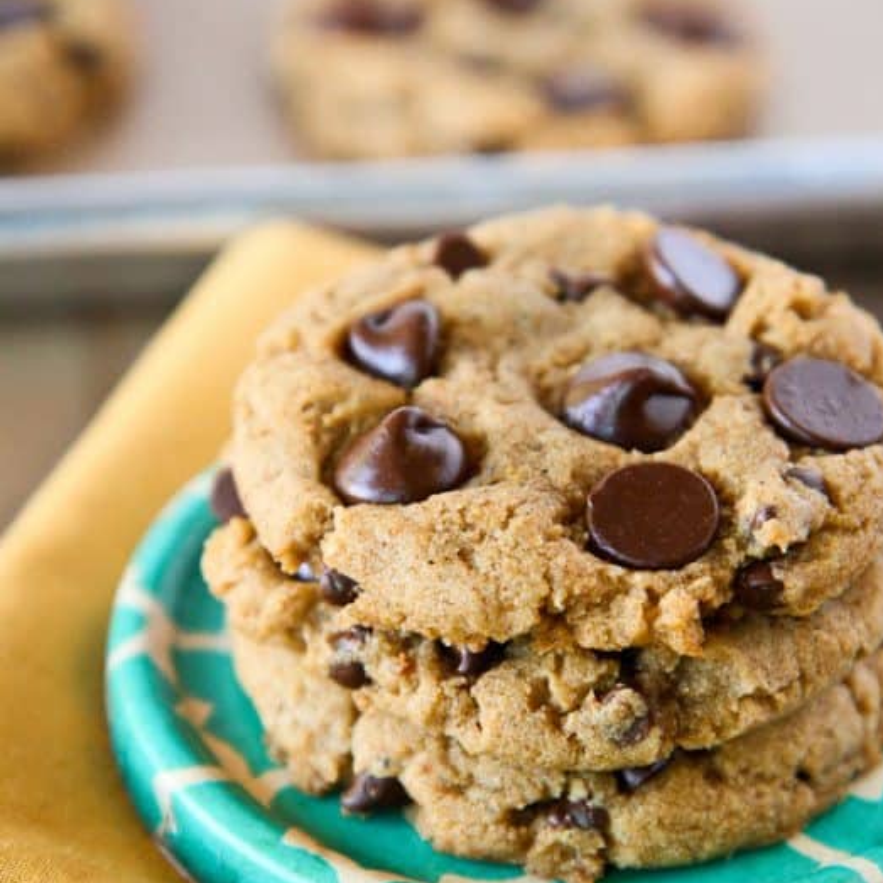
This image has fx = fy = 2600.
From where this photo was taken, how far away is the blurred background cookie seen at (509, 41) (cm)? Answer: about 44.3 centimeters
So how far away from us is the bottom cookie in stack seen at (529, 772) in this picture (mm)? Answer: about 257 millimeters
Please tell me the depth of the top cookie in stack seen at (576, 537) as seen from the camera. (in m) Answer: about 0.254 meters
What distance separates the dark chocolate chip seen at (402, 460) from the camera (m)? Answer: about 0.257 meters
